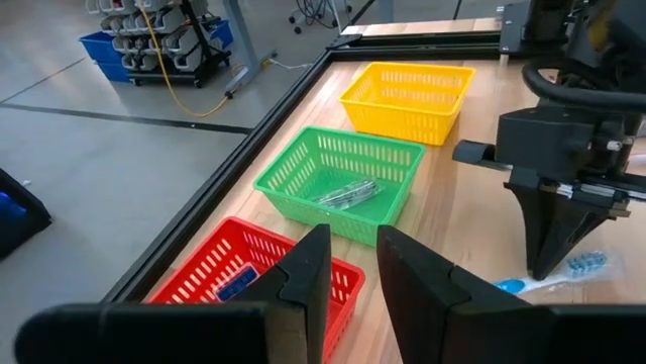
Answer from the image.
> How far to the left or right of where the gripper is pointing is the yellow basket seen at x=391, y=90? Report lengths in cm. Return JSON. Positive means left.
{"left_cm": -9}
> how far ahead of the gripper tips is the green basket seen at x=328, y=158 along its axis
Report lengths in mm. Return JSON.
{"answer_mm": 301}
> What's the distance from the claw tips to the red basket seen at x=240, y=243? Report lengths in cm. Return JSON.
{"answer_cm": 23}
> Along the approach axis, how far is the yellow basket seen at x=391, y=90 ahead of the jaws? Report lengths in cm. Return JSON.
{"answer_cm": 42}
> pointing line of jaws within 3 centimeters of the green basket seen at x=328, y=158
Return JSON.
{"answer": false}
